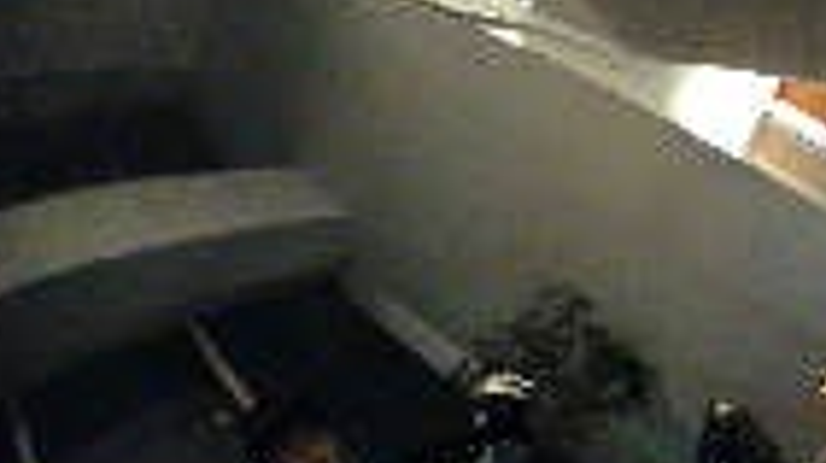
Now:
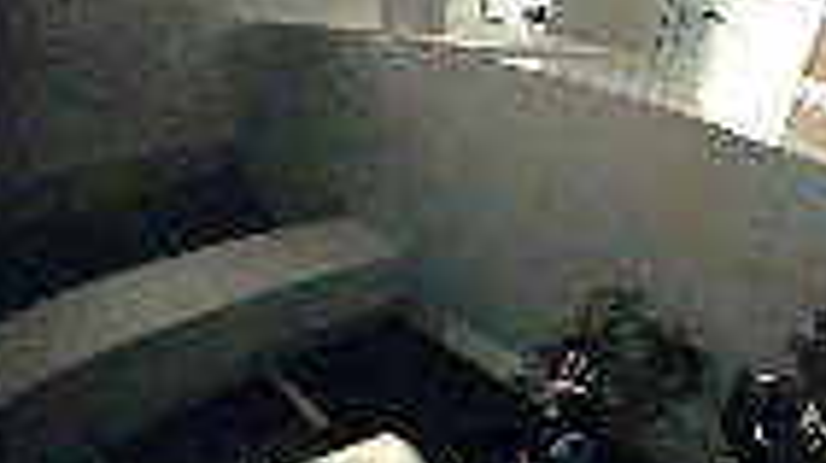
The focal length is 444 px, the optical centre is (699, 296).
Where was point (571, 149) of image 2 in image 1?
[540, 134]
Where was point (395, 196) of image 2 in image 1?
[344, 153]
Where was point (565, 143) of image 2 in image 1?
[535, 127]
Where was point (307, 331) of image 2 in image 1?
[238, 285]
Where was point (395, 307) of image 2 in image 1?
[330, 272]
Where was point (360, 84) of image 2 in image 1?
[334, 29]
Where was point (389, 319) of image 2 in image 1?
[322, 284]
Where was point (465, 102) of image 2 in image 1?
[438, 65]
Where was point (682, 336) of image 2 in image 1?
[626, 347]
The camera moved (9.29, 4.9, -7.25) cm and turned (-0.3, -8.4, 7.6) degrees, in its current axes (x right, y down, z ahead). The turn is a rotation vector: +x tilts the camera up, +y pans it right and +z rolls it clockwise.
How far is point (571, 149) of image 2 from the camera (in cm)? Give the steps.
Same point in image 1: (540, 134)
Lens distortion: too large to triangulate
Depth ≈ 214.9 cm
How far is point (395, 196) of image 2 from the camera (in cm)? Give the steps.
Same point in image 1: (344, 153)
Lens distortion: too large to triangulate
Depth ≈ 266.5 cm
